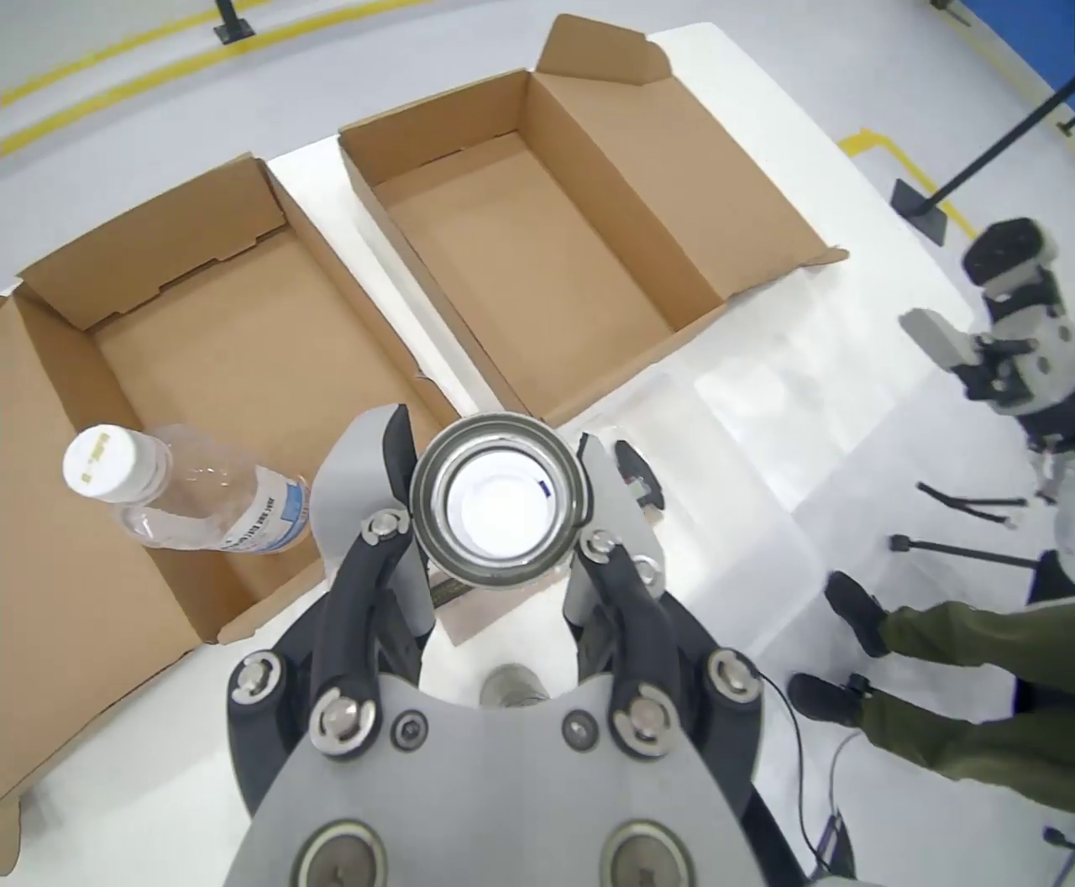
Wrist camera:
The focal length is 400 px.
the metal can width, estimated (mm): 47
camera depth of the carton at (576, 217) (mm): 432
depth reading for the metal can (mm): 106
